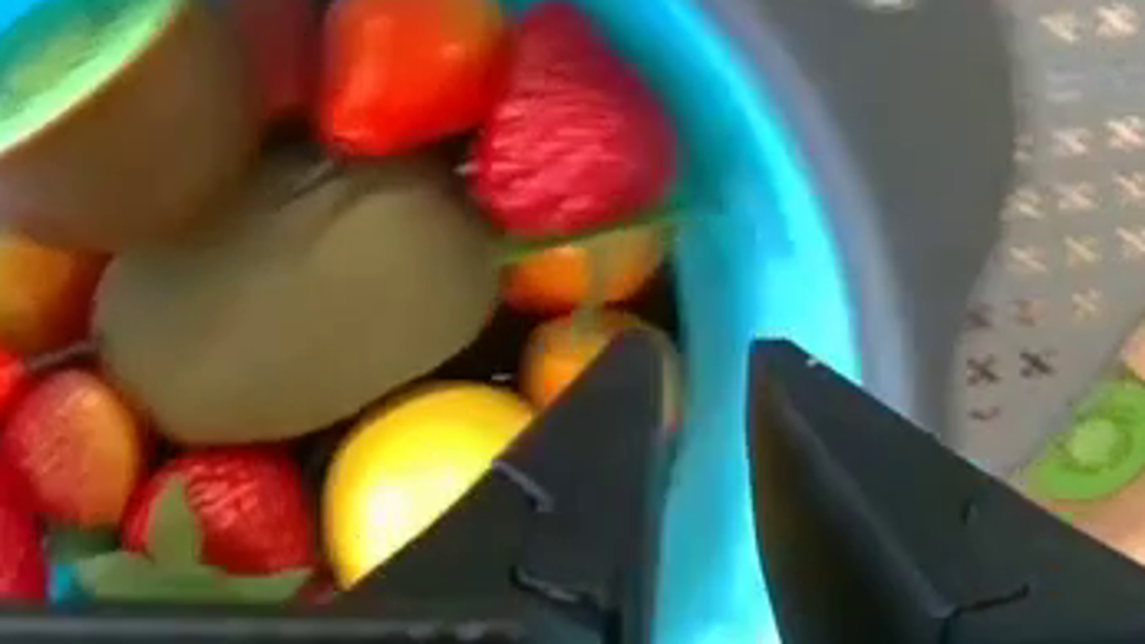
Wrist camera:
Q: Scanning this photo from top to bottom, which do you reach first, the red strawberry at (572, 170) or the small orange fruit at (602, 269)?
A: The red strawberry
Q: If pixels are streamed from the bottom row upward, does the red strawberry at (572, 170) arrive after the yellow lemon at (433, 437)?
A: Yes
